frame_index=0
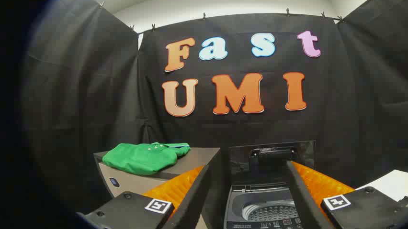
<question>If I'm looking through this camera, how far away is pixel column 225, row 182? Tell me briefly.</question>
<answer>Approximately 27.0in.</answer>
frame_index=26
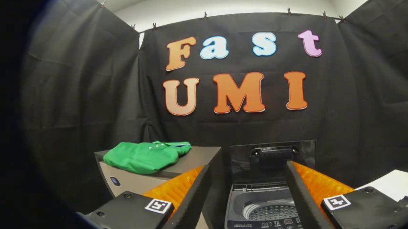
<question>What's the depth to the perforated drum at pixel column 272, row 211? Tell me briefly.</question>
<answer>About 18.9in from the camera.</answer>
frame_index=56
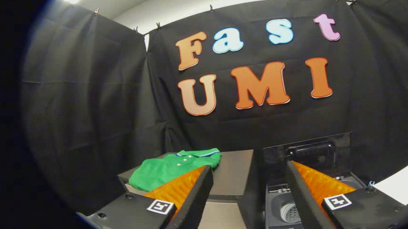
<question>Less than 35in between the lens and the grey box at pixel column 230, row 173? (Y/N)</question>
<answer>Y</answer>
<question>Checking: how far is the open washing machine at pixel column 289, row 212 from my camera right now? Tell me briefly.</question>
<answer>Roughly 17.4in.</answer>
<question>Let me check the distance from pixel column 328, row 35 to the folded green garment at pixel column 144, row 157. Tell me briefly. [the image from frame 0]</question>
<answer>Somewhere around 66.0in.</answer>
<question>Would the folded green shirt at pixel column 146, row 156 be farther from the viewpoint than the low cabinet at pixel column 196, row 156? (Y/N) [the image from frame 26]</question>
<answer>N</answer>
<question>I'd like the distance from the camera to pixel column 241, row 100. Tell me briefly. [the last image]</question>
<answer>About 43.4in.</answer>
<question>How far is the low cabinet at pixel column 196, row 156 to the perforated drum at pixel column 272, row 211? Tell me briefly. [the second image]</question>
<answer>approx 16.0in</answer>
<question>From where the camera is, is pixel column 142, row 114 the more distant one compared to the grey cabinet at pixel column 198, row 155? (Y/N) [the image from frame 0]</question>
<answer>Y</answer>
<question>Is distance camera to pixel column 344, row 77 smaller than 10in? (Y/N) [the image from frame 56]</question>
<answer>N</answer>
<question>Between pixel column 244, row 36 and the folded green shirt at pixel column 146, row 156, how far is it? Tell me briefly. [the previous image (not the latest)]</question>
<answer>Around 49.6in.</answer>
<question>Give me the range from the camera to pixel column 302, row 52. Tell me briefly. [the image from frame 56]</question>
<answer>Depth: 34.6in.</answer>
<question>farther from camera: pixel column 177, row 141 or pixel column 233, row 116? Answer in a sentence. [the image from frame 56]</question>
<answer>Pixel column 177, row 141 is farther.</answer>
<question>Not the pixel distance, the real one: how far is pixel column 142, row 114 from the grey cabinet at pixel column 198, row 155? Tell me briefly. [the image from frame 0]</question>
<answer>Approximately 38.6in.</answer>
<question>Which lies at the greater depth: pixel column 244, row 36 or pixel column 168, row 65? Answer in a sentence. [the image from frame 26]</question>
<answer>Pixel column 168, row 65, it's more distant.</answer>
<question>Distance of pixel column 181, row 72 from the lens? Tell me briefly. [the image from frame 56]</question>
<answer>Close to 50.8in.</answer>
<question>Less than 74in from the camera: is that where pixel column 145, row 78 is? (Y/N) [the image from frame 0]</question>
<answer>Y</answer>
